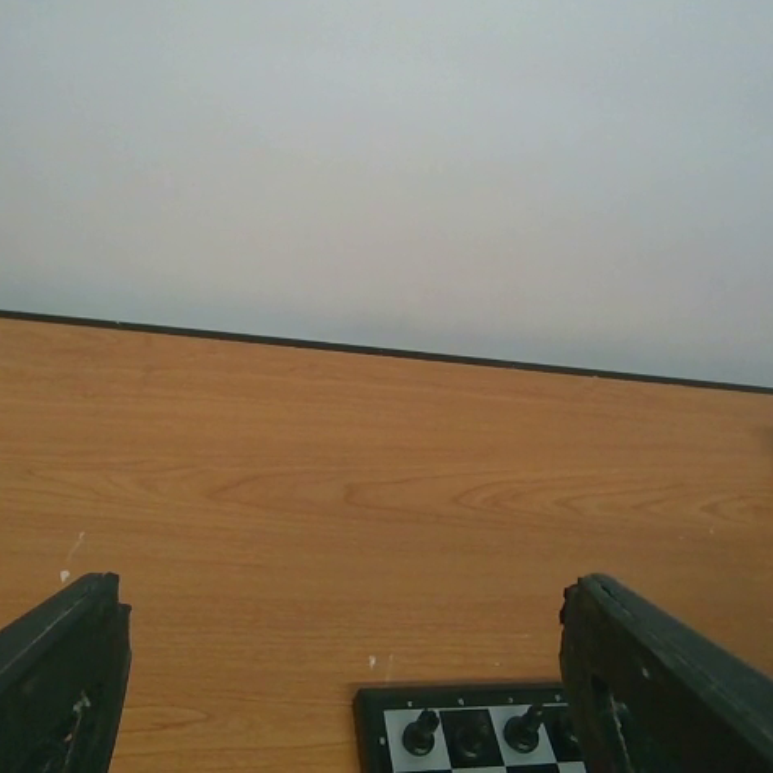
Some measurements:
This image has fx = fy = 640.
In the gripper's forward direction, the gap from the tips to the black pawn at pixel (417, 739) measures 16.4 centimeters.
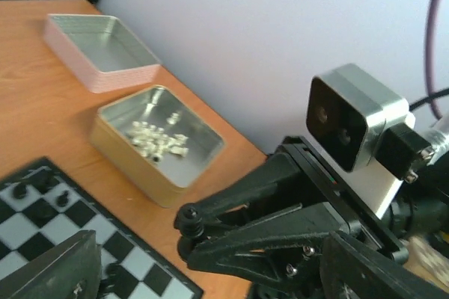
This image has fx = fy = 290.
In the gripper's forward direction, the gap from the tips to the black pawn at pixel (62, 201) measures 22.3 centimeters.
